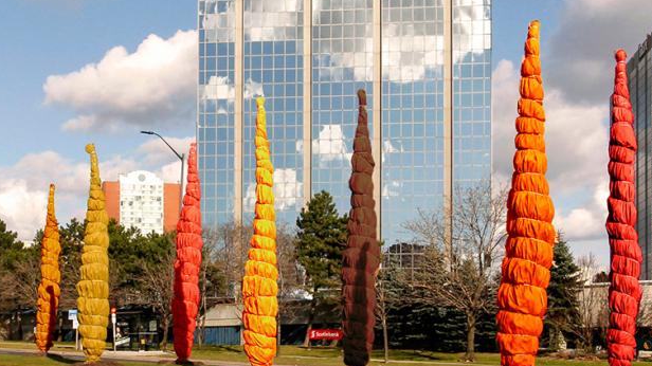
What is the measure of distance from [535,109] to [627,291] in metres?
6.62

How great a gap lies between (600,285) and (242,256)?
25044 mm

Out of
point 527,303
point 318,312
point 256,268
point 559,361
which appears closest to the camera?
point 527,303

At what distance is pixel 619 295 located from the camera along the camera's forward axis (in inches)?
1117

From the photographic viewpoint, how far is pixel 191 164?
4055cm

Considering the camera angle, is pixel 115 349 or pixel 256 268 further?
pixel 115 349

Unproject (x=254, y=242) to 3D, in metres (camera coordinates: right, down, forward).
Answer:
(-2.18, 1.83, 30.61)

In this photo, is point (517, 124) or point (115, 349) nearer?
point (517, 124)

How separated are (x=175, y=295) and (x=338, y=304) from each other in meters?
30.2

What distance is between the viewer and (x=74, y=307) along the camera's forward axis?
79376 millimetres

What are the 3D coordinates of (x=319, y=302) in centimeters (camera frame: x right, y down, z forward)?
(-49, 846, 7147)

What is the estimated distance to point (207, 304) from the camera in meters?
79.5

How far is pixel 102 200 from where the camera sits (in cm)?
3785

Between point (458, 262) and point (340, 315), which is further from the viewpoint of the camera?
point (340, 315)

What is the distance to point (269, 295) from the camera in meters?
30.5

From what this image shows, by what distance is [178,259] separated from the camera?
39.4 m

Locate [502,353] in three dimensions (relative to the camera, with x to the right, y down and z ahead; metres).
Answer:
(4.35, 4.23, 25.00)

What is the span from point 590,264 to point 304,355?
24.0 m

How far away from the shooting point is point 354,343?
3182cm

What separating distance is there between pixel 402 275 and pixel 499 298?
1483 inches

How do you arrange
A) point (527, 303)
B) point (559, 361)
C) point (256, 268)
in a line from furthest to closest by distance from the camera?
point (559, 361) > point (256, 268) > point (527, 303)

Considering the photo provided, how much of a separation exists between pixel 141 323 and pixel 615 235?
50.5 meters

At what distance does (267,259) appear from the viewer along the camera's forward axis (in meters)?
30.5
